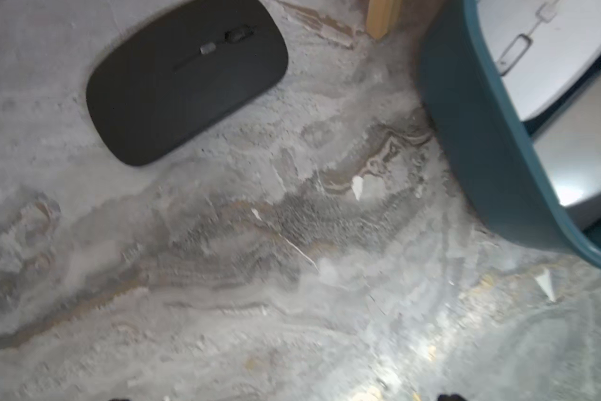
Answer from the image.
What sign is the black mouse seen at 208,57's horizontal offset from centre if rightward counts as positive, negative or positive?
Negative.

Which vertical line of a 3x3 composition grid lies farther from the teal storage box seen at 508,186: left or right?
Left.

